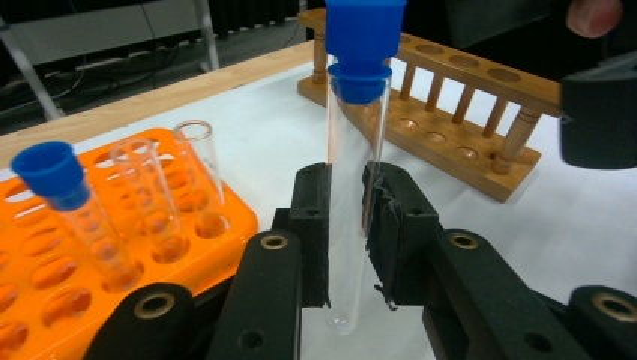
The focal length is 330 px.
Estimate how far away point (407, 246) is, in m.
0.072
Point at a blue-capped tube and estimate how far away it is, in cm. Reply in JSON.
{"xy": [364, 21], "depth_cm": 5.4}
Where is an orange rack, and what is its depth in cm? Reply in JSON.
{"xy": [59, 303], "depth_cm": 13.6}
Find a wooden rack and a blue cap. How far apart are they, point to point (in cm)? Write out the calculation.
Wooden rack: at (490, 161), depth ≈ 26.9 cm
Blue cap: at (45, 165), depth ≈ 10.1 cm
Gap across the image ≈ 22.7 cm
Depth gap = 26.9 − 10.1 = 16.8 cm
Total distance = √(gap across the image² + depth gap²) = √(22.7² + 16.8²) = 28.2 cm
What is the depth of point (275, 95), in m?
0.368
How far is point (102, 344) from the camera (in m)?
0.049
